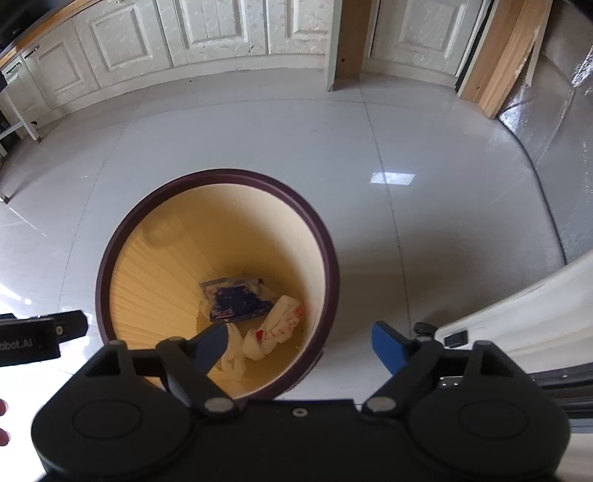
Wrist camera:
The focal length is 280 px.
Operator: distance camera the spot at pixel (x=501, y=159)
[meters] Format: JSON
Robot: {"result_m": 0.660}
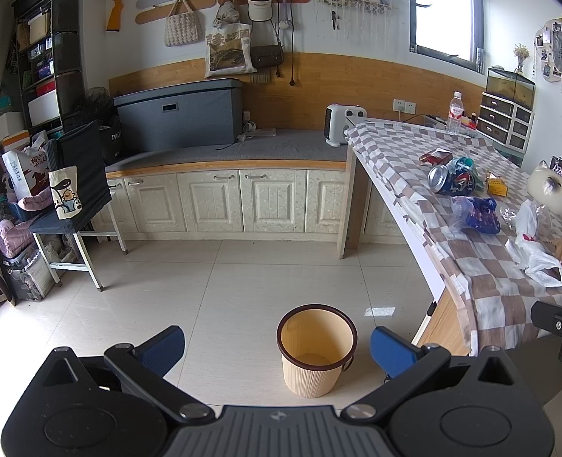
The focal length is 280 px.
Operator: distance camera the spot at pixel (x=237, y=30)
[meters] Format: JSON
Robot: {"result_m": 1.403}
